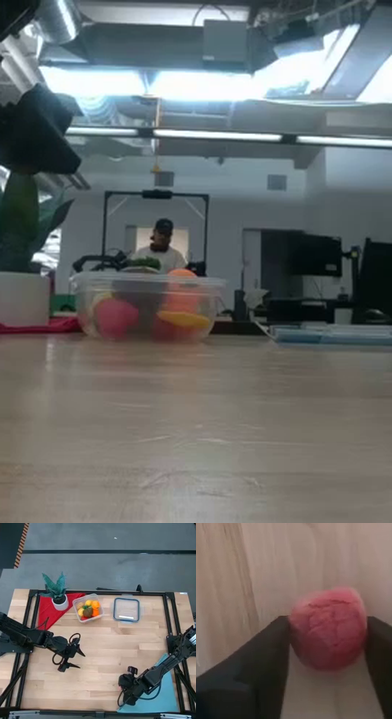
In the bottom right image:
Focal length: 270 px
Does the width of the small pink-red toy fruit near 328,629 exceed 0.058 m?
no
